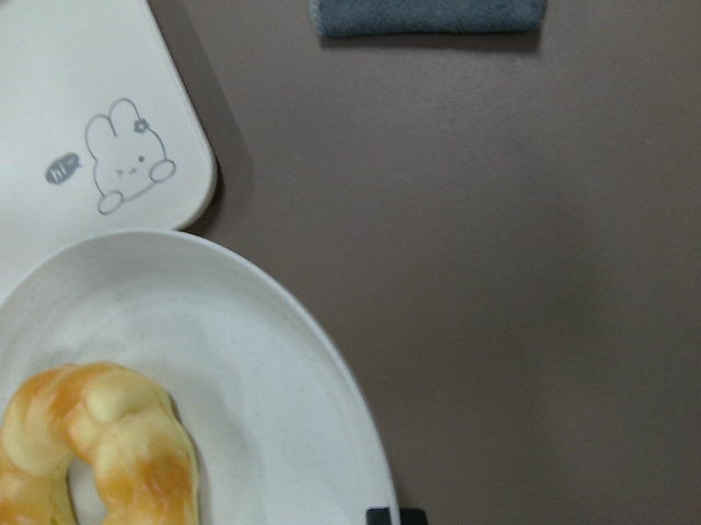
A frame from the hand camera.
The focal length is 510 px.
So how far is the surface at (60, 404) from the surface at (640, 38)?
29.8 cm or so.

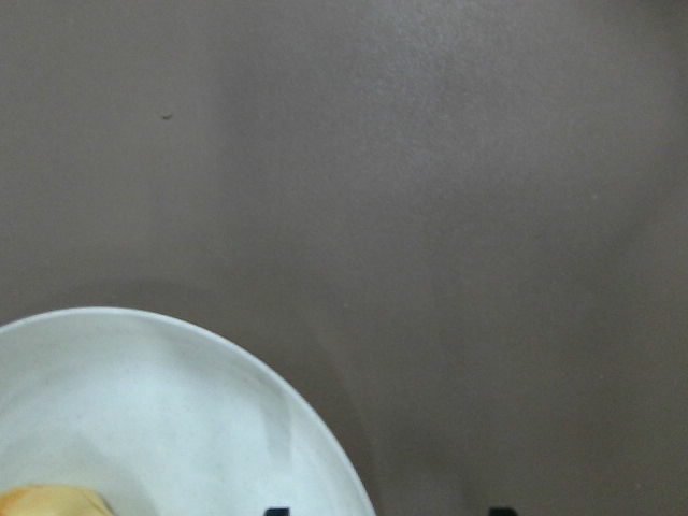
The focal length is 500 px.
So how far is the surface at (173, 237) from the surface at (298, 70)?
8.1 cm or so.

